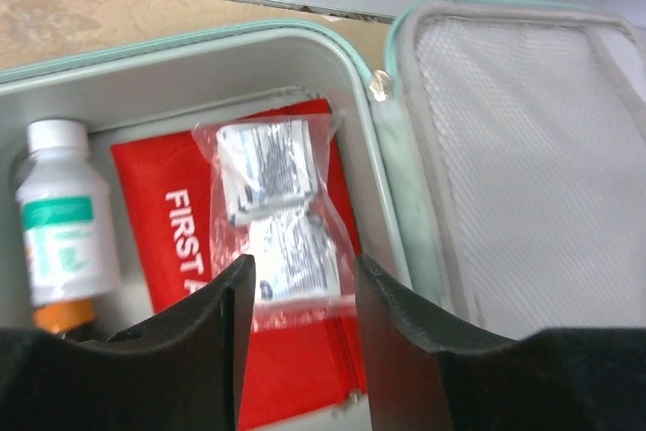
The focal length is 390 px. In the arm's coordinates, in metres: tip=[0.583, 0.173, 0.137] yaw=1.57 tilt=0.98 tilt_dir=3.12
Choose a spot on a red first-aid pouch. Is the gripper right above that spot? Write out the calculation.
Red first-aid pouch: pixel (305, 372)
Going straight down, the gripper lands at: (301, 259)
Offset right in the picture ~ 0.003 m
Offset up in the picture ~ -0.067 m
Picture right, in the arm's axes = (cos(yaw), sin(yaw)) = (cos(1.57), sin(1.57)) = (0.001, 1.000)
Picture up, in the arm's axes = (-sin(yaw), cos(yaw)) = (-1.000, 0.001)
Move = offset right * picture right + offset up * picture up = 0.003 * (0.001, 1.000) + (-0.067) * (-1.000, 0.001) = (0.067, 0.003) m
New position = tip + move = (0.583, 0.173) + (0.067, 0.003) = (0.650, 0.176) m
Distance to move = sqrt(0.067**2 + 0.003**2) = 0.067 m
Lined up (within 0.02 m)? 0.067 >= 0.02, so no
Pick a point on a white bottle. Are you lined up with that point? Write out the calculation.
White bottle: pixel (62, 193)
Going straight down, the gripper lands at: (301, 259)
Offset right in the picture ~ -0.127 m
Offset up in the picture ~ 0.035 m
Picture right, in the arm's axes = (cos(yaw), sin(yaw)) = (cos(1.57), sin(1.57)) = (0.001, 1.000)
Picture up, in the arm's axes = (-sin(yaw), cos(yaw)) = (-1.000, 0.001)
Move = offset right * picture right + offset up * picture up = -0.127 * (0.001, 1.000) + 0.035 * (-1.000, 0.001) = (-0.035, -0.127) m
New position = tip + move = (0.583, 0.173) + (-0.035, -0.127) = (0.548, 0.046) m
Distance to move = sqrt((-0.035)**2 + (-0.127)**2) = 0.132 m
Lined up (within 0.02 m)? 0.132 >= 0.02, so no
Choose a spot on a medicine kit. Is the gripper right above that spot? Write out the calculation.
Medicine kit: pixel (503, 141)
Going straight down, the gripper lands at: (301, 259)
Offset right in the picture ~ 0.104 m
Offset up in the picture ~ 0.061 m
Picture right, in the arm's axes = (cos(yaw), sin(yaw)) = (cos(1.57), sin(1.57)) = (0.001, 1.000)
Picture up, in the arm's axes = (-sin(yaw), cos(yaw)) = (-1.000, 0.001)
Move = offset right * picture right + offset up * picture up = 0.104 * (0.001, 1.000) + 0.061 * (-1.000, 0.001) = (-0.061, 0.104) m
New position = tip + move = (0.583, 0.173) + (-0.061, 0.104) = (0.522, 0.277) m
Distance to move = sqrt((-0.061)**2 + 0.104**2) = 0.121 m
Lined up (within 0.02 m)? 0.121 >= 0.02, so no
